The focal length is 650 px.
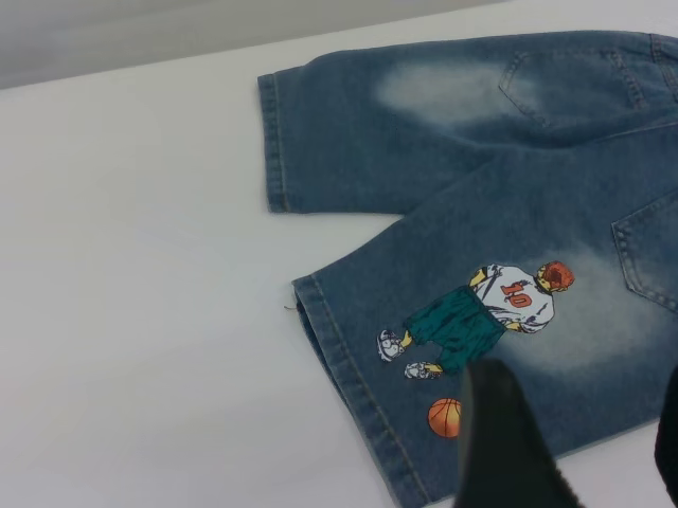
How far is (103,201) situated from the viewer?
1.916 ft

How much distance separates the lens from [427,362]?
47.5 cm

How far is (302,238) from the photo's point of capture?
1.817ft

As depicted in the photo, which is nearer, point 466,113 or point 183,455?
point 183,455

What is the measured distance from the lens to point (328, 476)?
1.409 ft

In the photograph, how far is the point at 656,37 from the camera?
27.67 inches

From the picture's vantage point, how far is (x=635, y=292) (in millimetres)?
510

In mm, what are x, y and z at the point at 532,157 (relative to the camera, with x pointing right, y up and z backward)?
(167, 93, -584)

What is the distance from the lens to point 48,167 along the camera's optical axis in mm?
609

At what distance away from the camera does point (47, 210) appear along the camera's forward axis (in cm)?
57.8

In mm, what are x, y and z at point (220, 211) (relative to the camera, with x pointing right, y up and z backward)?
(-110, 44, -575)

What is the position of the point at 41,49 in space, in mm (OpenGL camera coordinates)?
(-326, 228, -704)

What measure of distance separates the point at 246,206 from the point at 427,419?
251 millimetres

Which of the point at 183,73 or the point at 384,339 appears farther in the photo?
the point at 183,73

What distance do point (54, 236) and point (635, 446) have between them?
481 mm

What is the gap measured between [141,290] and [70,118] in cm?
23.3

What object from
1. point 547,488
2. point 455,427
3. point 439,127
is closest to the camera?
point 547,488

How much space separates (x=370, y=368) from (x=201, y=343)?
0.428ft

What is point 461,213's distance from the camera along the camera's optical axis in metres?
0.548

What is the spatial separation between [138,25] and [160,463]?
1.630 feet

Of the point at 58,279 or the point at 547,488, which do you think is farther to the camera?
the point at 58,279

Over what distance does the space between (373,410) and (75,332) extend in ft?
0.779

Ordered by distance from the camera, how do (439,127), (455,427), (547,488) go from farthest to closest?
(439,127) → (455,427) → (547,488)
